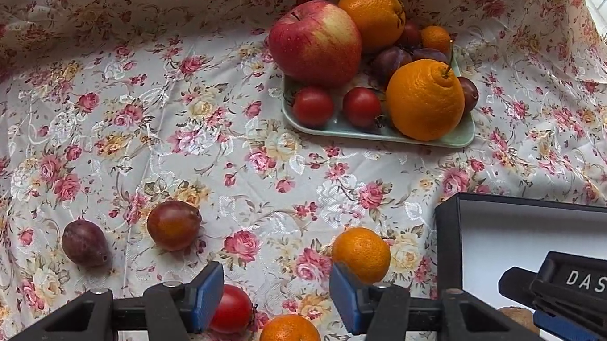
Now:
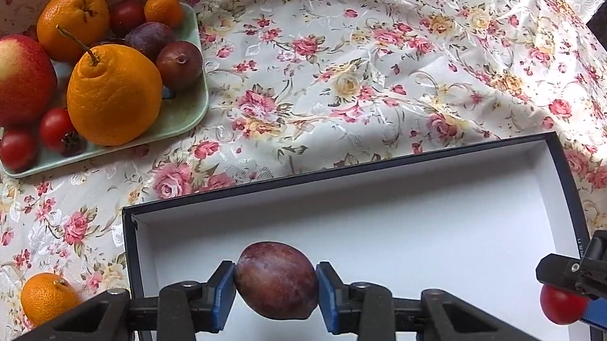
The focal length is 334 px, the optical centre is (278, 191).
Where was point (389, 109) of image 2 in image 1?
[568, 172]
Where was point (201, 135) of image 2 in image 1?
[469, 153]
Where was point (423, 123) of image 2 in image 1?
[582, 186]
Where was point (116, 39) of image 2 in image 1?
[406, 50]
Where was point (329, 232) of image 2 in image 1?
[533, 242]
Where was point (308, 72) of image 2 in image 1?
[522, 130]
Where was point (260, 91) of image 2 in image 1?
[499, 134]
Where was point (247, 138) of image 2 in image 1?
[503, 166]
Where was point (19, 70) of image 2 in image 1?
[354, 41]
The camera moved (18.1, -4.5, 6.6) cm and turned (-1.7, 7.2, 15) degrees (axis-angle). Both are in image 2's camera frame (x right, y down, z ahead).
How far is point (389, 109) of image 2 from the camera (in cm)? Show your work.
In image 1: (568, 172)
Lens distortion: too large to triangulate
Depth by eye ≈ 22.6 cm
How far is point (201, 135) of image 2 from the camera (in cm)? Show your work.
In image 1: (469, 153)
Lens distortion: too large to triangulate
Depth by eye ≈ 22.7 cm
